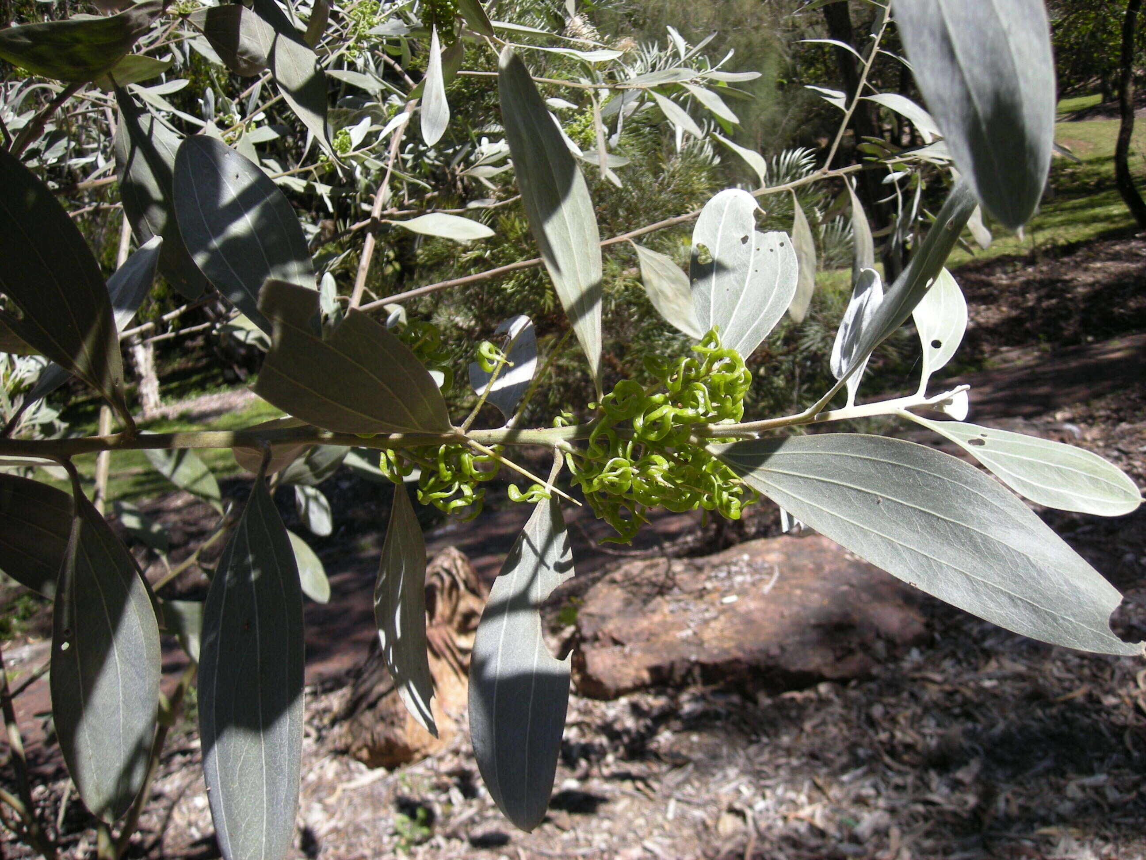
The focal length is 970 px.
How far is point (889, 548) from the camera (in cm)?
34.1
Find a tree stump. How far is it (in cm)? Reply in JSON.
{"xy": [448, 669], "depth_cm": 135.9}
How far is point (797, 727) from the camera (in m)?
1.195
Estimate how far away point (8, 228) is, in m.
0.351
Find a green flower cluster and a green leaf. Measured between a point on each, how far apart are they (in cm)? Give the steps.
Green flower cluster: at (665, 442), depth ≈ 36.8 cm
Green leaf: at (555, 202), depth ≈ 35.0 cm
Gap across the image ≈ 9.6 cm
Depth gap = 36.8 - 35.0 = 1.8 cm
Straight-line distance = √(gap across the image² + depth gap²) = √(9.6² + 1.8²) = 9.8 cm
